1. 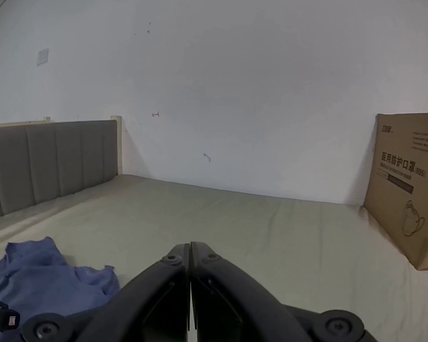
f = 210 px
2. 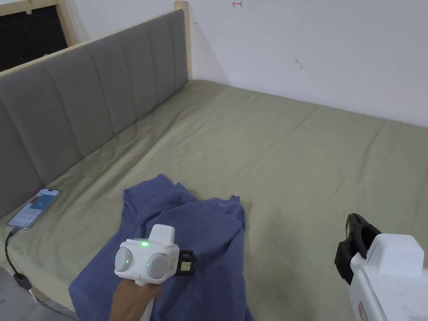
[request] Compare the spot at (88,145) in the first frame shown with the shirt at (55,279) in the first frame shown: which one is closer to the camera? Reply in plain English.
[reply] Looking at the spot at (88,145) in the first frame shown and the shirt at (55,279) in the first frame shown, what sits nearer the lens is the shirt at (55,279) in the first frame shown.
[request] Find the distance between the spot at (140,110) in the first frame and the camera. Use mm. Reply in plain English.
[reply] The depth of the spot at (140,110) in the first frame is 1175 mm.
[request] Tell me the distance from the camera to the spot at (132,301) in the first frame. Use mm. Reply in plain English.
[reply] Looking through the camera, the spot at (132,301) in the first frame is about 58 mm away.
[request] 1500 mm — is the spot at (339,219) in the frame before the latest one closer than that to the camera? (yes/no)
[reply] yes
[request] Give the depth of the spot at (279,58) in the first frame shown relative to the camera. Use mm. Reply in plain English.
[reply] The spot at (279,58) in the first frame shown has a depth from the camera of 917 mm.
